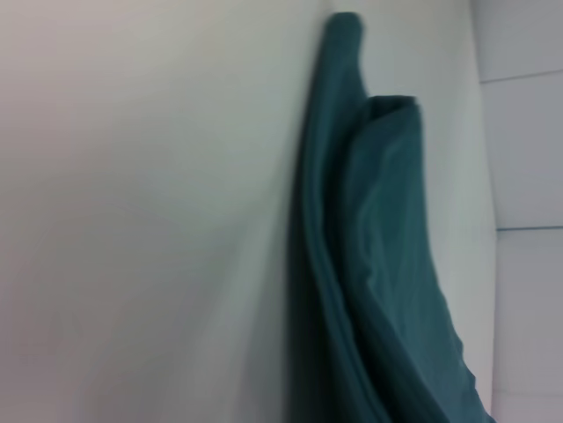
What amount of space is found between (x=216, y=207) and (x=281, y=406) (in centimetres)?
8.1

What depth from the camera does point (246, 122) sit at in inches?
7.24

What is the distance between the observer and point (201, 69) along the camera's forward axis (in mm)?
160

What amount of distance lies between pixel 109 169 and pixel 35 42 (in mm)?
31

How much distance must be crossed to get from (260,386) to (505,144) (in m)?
0.947

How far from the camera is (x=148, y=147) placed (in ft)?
0.449

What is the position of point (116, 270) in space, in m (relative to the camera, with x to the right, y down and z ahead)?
(-0.037, 0.013, 0.125)

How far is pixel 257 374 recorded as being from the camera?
183mm

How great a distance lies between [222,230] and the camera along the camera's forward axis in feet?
0.550

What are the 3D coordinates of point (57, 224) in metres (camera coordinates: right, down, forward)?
(-0.045, 0.002, 0.111)

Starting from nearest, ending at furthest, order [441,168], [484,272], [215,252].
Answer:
[215,252], [441,168], [484,272]

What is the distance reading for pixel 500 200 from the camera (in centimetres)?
110.1

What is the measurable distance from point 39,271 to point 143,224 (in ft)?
0.107

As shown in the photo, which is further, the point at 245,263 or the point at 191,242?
the point at 245,263

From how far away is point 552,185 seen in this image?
1.042 meters

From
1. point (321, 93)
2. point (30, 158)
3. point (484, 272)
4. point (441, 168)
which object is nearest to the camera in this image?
point (30, 158)

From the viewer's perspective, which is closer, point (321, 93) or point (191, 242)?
point (191, 242)

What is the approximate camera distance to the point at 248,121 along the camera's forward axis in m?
0.185

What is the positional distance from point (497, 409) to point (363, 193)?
32.58 inches

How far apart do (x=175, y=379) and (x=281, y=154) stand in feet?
0.320

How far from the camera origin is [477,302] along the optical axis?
2.605 feet

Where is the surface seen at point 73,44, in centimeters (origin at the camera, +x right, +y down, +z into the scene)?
(-4.3, -3.7, 11.6)

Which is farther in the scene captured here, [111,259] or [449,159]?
[449,159]
